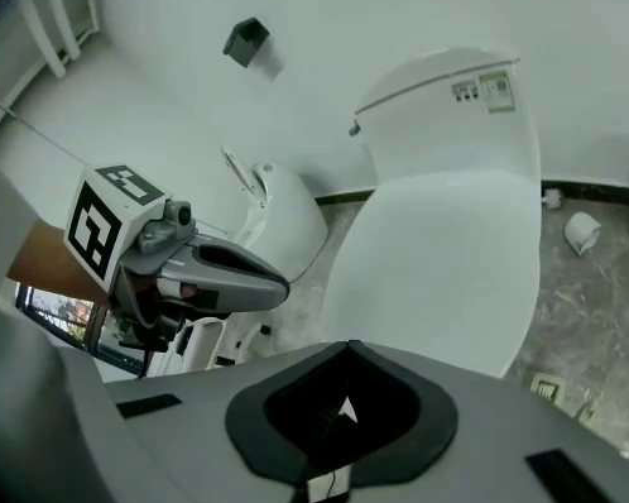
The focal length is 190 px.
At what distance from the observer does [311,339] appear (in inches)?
37.23

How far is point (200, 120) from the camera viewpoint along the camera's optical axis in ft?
4.283

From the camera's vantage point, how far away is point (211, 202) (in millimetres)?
1554

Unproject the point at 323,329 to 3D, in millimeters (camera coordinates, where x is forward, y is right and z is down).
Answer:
(349, 15, 147)

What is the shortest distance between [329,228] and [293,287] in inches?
18.52

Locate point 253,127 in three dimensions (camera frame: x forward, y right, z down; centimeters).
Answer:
(110.0, -41.5, -78.6)

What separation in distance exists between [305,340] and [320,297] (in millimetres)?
245

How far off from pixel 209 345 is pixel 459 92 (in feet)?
3.825

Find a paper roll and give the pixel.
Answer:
(582,230)

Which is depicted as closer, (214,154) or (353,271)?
(353,271)

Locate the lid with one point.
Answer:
[451,259]

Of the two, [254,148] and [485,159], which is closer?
[485,159]

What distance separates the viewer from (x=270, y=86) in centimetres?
75.7

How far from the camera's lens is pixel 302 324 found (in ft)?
3.428

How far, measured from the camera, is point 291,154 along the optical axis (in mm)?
1178

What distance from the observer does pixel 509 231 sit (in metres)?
0.197

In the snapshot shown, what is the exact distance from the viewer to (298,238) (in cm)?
111.2

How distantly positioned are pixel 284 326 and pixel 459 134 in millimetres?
1194

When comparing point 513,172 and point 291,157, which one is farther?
point 291,157
